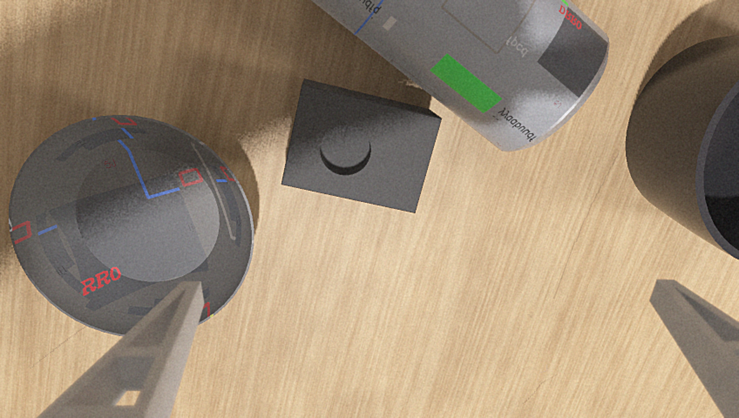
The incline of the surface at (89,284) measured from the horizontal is 46°.
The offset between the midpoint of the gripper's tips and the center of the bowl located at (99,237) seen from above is 11.7 centimetres.
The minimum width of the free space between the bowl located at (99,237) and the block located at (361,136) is 1.8 centimetres.
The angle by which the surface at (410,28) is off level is 34°.
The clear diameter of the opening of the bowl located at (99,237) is 10.8 centimetres.
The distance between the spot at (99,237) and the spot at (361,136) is 14.3 centimetres.
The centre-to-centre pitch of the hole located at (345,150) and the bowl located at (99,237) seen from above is 10.6 centimetres.
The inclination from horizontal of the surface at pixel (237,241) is 48°.
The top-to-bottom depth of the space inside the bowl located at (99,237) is 2.2 centimetres.
